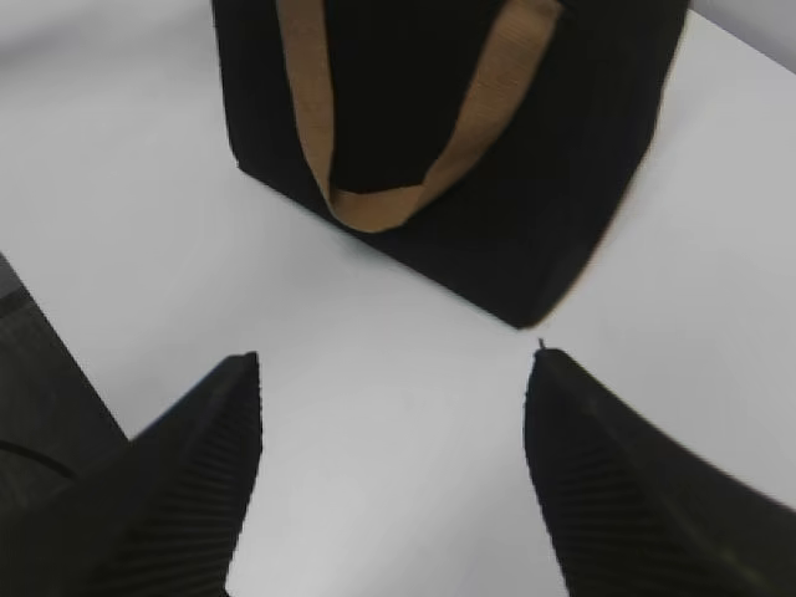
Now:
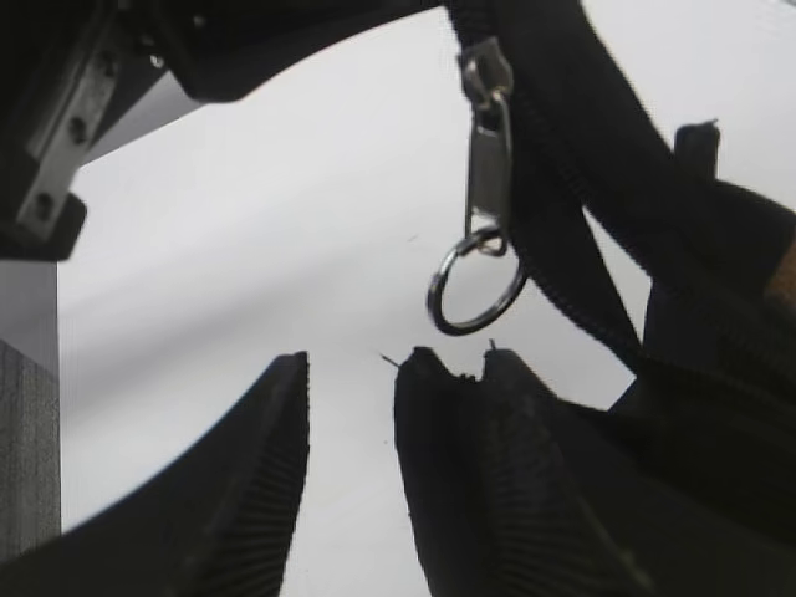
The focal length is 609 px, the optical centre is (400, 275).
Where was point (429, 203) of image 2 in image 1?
out of view
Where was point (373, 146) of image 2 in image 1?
out of view
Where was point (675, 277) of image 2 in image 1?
out of view
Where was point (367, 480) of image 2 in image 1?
[207, 120]
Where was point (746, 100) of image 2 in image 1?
out of view
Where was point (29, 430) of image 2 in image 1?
out of view
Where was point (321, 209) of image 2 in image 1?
out of view
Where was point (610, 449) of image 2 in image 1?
on the gripper
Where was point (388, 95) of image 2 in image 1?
out of view
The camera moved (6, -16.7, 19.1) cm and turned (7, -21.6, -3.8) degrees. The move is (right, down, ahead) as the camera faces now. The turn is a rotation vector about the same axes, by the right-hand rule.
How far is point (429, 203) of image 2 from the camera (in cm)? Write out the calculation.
Match in image 1: out of view, so can't triangulate
Depth: about 41.1 cm
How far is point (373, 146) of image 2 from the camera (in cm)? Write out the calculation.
Match in image 1: out of view, so can't triangulate
Depth: about 46.8 cm
